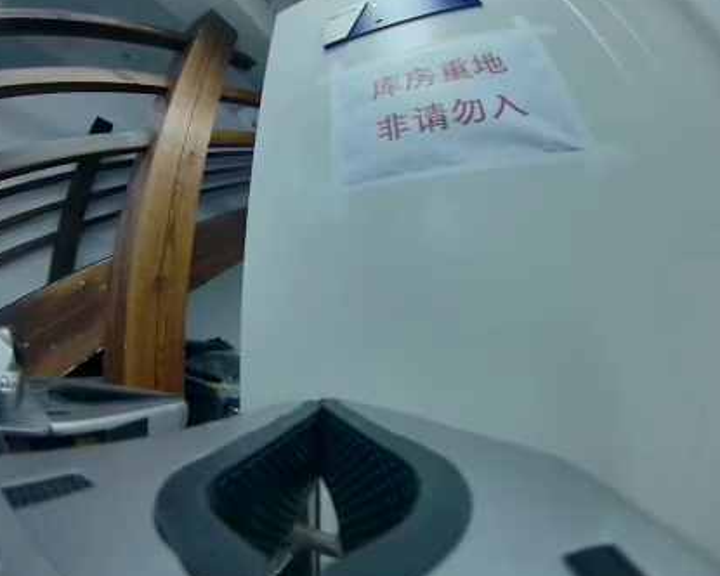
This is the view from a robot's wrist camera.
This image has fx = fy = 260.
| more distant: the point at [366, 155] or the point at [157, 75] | The point at [157, 75] |
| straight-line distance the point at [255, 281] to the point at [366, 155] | 22.2 cm |
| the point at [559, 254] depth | 22.3 cm |
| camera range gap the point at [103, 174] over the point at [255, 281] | 83.4 cm |
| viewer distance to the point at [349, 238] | 29.8 cm |
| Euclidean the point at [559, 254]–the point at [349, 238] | 21.9 cm |
